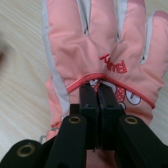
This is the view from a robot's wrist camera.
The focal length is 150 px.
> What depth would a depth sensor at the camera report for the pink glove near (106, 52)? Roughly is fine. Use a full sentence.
The camera is separated from the pink glove near (106, 52) by 11 cm.
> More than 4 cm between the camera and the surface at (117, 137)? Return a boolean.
true
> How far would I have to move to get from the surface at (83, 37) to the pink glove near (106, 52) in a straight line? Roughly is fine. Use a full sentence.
The estimated distance from the pink glove near (106, 52) to the surface at (83, 37) is 2 cm.
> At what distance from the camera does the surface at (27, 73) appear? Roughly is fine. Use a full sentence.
Measured from the camera, the surface at (27, 73) is 19 cm away.
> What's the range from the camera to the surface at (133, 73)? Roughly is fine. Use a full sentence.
The surface at (133, 73) appears at a camera distance of 11 cm.
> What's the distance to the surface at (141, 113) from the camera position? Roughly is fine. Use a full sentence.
The distance between the camera and the surface at (141, 113) comes out to 11 cm.
